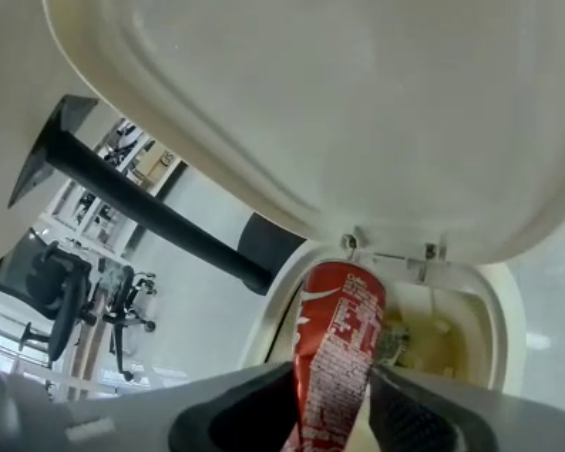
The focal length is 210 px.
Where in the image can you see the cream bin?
[508, 316]

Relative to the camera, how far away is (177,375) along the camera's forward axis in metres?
0.846

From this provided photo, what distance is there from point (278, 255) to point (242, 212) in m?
0.460

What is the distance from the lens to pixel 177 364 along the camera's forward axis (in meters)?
0.883

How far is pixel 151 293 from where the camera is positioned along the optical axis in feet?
4.405

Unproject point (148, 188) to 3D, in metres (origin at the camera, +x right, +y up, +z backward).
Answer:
(-1.464, 0.437, -2.294)

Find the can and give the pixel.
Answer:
(329,401)

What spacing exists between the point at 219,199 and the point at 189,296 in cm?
62.4

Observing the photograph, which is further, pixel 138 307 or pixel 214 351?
pixel 138 307

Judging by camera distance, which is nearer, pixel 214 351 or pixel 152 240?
pixel 214 351

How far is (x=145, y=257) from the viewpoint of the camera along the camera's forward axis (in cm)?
183.1

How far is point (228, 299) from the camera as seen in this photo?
2.918ft

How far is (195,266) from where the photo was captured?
117.8 cm

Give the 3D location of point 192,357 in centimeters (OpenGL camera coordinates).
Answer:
(-42.7, -56.2, -84.5)

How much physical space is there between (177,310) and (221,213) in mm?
586

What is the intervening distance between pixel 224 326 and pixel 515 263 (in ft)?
3.245

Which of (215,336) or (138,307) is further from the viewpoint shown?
(138,307)

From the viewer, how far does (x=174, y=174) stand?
2458 millimetres

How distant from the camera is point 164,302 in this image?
1.206 metres
